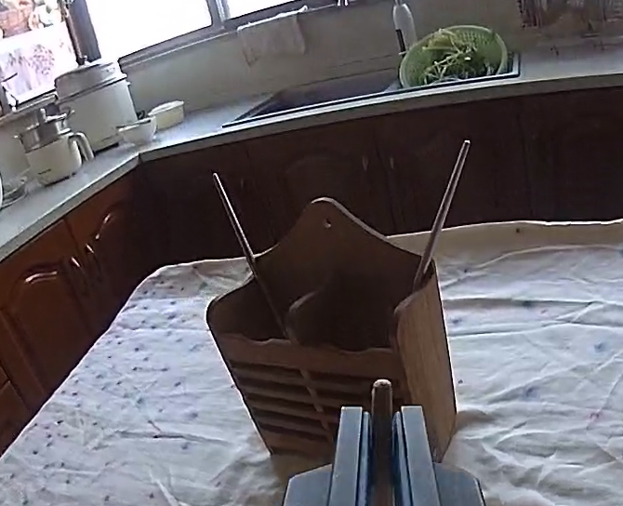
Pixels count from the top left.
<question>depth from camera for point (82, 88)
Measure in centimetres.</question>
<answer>around 181.1 centimetres</answer>
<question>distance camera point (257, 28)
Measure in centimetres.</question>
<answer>around 189.3 centimetres</answer>
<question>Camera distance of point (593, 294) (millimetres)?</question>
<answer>around 501 millimetres</answer>
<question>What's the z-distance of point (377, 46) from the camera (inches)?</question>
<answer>around 69.9 inches</answer>
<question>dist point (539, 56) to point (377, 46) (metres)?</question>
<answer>around 0.557 metres</answer>
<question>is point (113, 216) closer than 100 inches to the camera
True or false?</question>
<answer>true</answer>
